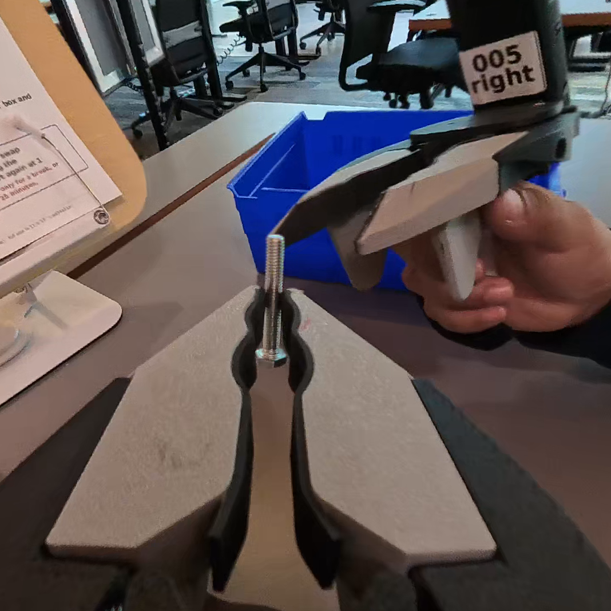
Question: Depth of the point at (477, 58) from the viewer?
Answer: Approximately 25.4 cm.

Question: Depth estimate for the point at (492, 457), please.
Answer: Approximately 7.9 cm.

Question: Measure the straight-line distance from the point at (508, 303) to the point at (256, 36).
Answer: Approximately 414.4 cm.

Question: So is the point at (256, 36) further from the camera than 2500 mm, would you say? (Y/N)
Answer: Y.

